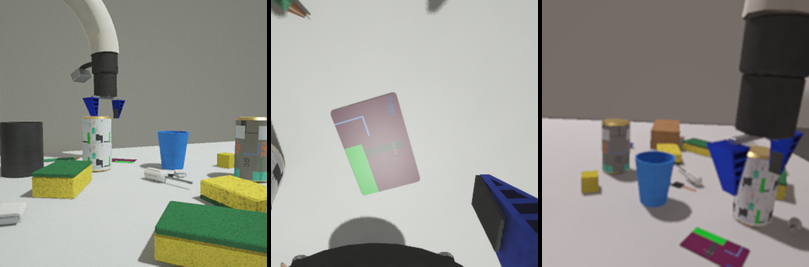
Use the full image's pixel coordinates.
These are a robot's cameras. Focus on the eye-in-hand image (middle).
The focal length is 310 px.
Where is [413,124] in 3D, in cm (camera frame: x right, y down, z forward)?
(0.7, -0.7, 25.2)

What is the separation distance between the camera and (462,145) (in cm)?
26.6

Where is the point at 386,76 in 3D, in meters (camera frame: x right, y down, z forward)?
(-0.014, -0.042, 0.231)

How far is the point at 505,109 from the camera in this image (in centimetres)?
25.5

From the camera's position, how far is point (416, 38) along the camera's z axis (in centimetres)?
22.2

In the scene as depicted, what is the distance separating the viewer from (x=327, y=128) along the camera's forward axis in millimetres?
245

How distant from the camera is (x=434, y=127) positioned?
0.255 m

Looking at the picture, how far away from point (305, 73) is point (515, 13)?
6.04 inches

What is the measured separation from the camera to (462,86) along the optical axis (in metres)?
0.242

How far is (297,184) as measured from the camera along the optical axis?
0.869 feet

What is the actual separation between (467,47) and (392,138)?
3.52 inches

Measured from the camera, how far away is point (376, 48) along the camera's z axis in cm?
22.1

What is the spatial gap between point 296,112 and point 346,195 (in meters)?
0.089

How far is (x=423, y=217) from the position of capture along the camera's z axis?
0.296 m

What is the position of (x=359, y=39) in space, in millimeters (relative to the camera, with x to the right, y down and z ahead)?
(-32, -67, 217)
